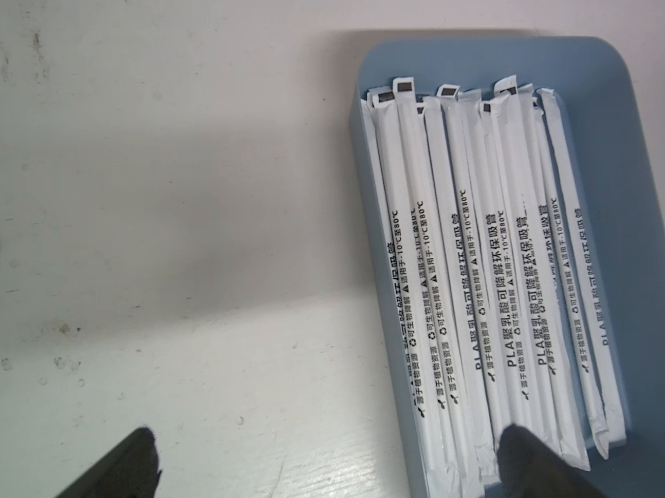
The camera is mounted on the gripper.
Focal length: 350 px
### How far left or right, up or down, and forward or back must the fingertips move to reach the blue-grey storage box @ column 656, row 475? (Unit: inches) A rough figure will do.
Right by 8 in, down by 5 in, forward by 3 in

